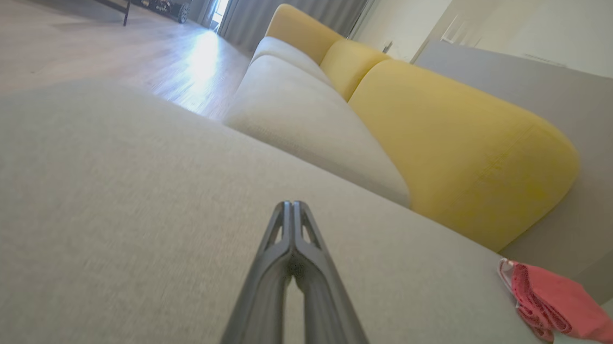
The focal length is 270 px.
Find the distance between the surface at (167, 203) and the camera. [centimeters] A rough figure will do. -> Approx. 23 centimeters
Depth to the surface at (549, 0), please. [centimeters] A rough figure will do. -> Approx. 140 centimeters
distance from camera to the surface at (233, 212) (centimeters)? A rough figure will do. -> Approx. 26 centimeters
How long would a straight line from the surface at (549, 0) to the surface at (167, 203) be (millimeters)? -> Approx. 2021 millimeters
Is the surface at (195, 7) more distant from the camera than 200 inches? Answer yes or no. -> No
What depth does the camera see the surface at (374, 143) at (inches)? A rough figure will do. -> Approx. 39 inches
